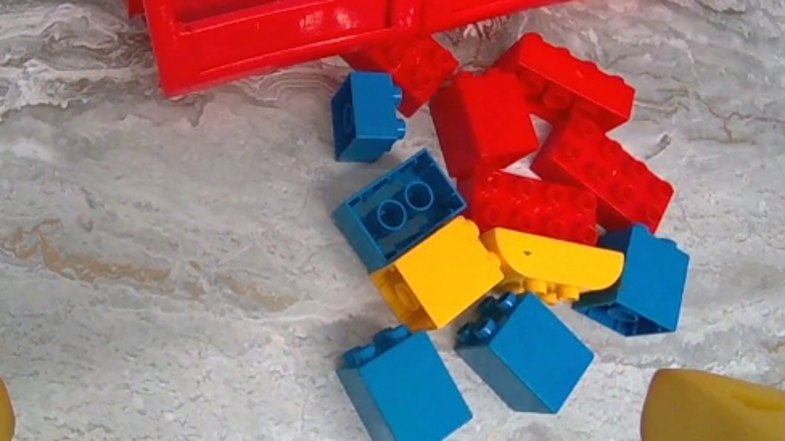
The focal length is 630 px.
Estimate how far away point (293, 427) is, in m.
0.25
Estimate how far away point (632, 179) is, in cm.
30.8
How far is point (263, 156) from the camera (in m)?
0.28
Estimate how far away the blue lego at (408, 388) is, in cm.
25.1
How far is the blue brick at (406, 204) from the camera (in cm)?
28.2
